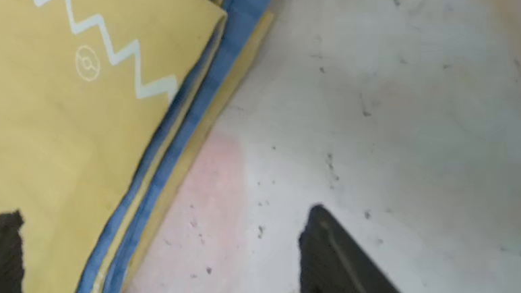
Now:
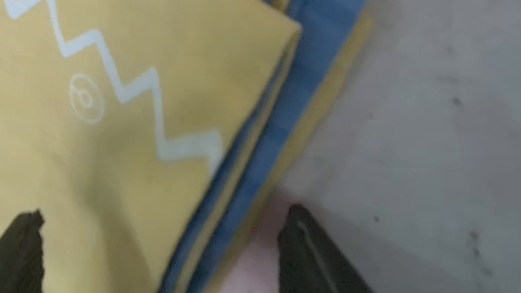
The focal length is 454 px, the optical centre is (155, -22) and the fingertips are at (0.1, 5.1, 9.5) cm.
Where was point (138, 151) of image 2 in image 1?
[121, 95]
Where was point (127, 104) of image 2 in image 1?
[116, 65]
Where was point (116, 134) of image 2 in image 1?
[107, 85]
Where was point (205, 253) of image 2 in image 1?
[160, 166]
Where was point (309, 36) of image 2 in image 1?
[232, 21]
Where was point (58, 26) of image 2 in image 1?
[71, 12]
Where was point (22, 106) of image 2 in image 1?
[38, 69]
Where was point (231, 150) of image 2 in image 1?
[181, 89]
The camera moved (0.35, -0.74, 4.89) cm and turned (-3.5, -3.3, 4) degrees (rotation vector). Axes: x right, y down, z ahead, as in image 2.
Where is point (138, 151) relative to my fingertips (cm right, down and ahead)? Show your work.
Match in image 1: (121, 95)
Lens distortion: small
Without the rotation = (121, 95) rotated by (3.5, 3.3, -4) degrees = (155, 67)
Parallax in y = 67 - 151 = -84 px
Pixels from centre = 67 - (-22) = 89 px
Depth = (focal length * move down - pixels from centre * move ahead) / parallax = (454 * (-0.74) - 89 * 4.89) / (-84) = (-335.96 - 435.21) / (-84) = -771.17 / (-84) = 9.2 cm
Right of the camera ~ -0.4 cm
Down from the camera ~ 3.3 cm
Offset = (right, down, depth) - fingertips = (-0.4, 3.3, 9.2) - (0.1, 5.1, 9.5) = (-0.5, -1.8, -0.3) cm
Between the fingers? maybe
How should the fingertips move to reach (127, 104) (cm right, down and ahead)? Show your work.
Match in image 1: (116, 65)
Lens distortion: small
Without the rotation = (116, 65) rotated by (3.5, 3.3, -4) degrees = (148, 38)
Parallax in y = 38 - 104 = -66 px
Pixels from centre = 38 - (-22) = 60 px
Depth = (focal length * move down - pixels from centre * move ahead) / parallax = (454 * (-0.74) - 60 * 4.89) / (-66) = (-335.96 - 293.4) / (-66) = -629.36 / (-66) = 9.5 cm
Right of the camera = (x - centre x) * depth / focal length = (127 - 155) * 9.5 / 454 = -0.6 cm
Down from the camera = (y - centre y) * depth / focal length = (104 - (-22)) * 9.5 / 454 = 2.6 cm
Offset = (right, down, depth) - fingertips = (-0.6, 2.6, 9.5) - (0.1, 5.1, 9.5) = (-0.7, -2.5, 0.0) cm
Between the fingers? no
